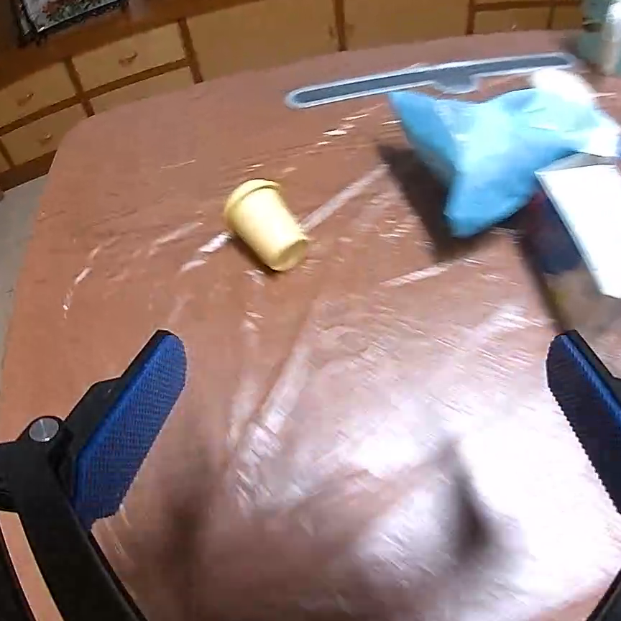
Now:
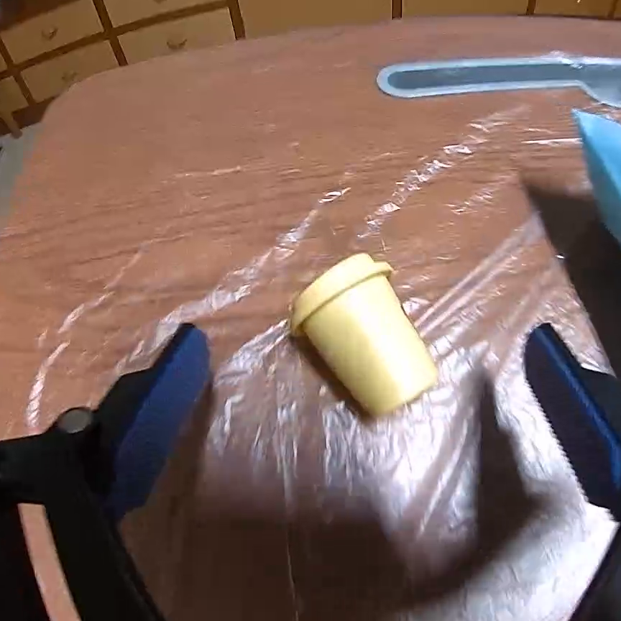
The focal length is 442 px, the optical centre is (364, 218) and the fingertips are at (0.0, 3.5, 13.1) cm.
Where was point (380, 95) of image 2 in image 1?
[287, 108]
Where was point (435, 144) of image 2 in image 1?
[321, 132]
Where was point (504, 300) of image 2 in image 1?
[358, 209]
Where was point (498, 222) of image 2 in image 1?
[357, 169]
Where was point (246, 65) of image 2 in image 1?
[196, 102]
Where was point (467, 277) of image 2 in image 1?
[334, 199]
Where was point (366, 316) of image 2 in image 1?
[259, 208]
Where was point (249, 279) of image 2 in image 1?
[202, 216]
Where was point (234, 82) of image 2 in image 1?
[188, 113]
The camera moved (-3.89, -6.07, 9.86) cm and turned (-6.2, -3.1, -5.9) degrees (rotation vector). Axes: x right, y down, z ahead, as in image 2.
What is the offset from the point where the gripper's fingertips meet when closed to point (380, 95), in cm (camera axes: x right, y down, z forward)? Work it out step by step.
Same point in image 1: (287, 108)
Lens distortion: too large to triangulate
Estimated depth ~ 21.7 cm
Right of the camera ~ 0.8 cm
Down from the camera ~ -6.2 cm
From the fingertips = (right, down, depth) - fingertips = (0.8, -6.2, 21.7) - (0.0, 3.5, 13.1) = (0.8, -9.7, 8.6) cm
Would closing now pinch that exact spot? no
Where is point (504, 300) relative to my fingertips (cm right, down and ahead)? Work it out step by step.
Same point in image 1: (358, 209)
Lens distortion: small
With the camera's turn undone = (358, 209) rotated by (6.2, 3.1, 5.9) degrees = (385, 162)
Shift in y = 162 - 300 = -138 px
Pixels from centre = 162 - 218 = -56 px
Depth = (focal length * move down - pixels from centre * move ahead) / shift = (442 * (-6.07) - (-56) * 9.86) / (-138) = (-2682.94 - (-552.16)) / (-138) = -2130.78 / (-138) = 15.4 cm
Right of the camera ~ 5.1 cm
Down from the camera ~ 3.0 cm
From the fingertips = (right, down, depth) - fingertips = (5.1, 3.0, 15.4) - (0.0, 3.5, 13.1) = (5.1, -0.5, 2.3) cm
Would closing now pinch that exact spot? no
